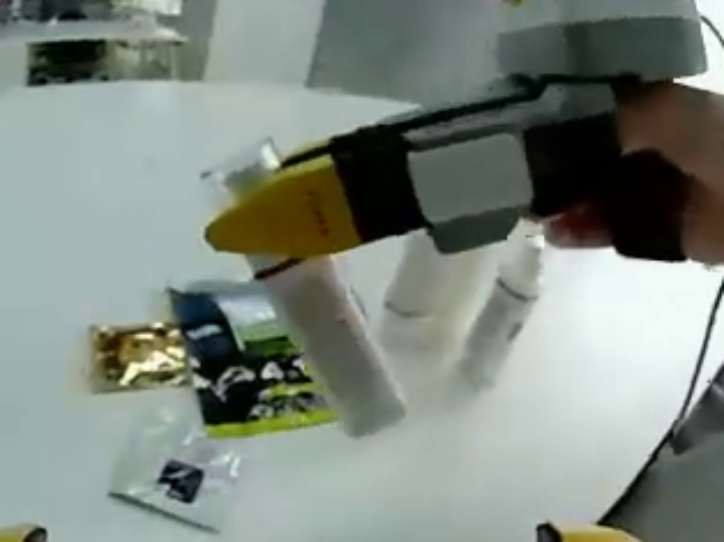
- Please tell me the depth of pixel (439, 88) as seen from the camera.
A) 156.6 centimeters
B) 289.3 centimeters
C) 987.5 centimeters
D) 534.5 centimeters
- B
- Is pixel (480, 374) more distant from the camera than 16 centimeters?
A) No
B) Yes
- B
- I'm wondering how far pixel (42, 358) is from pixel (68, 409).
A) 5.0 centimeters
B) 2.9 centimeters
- A
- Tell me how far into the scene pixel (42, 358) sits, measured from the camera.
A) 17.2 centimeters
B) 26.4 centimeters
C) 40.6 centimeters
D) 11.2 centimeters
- B
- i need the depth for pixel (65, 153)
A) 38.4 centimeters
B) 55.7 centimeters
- B
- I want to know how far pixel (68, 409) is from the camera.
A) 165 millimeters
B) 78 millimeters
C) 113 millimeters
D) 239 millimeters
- D
